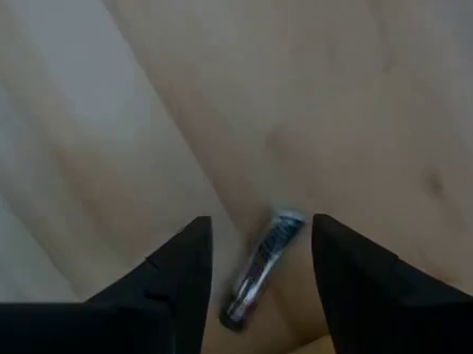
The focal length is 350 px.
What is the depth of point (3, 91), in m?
0.101
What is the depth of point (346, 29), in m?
0.106
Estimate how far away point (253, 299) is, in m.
0.122
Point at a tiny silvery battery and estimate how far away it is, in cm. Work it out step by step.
Location: (287, 220)
Edges: (225, 325), (292, 210)
Apparent size = √((292 - 225)² + (325 - 210)²) = 133 px
True size ≈ 4.7 cm
Depth = focal length · true size / apparent size = 350 · 4.7 / 133 = 12.4 cm
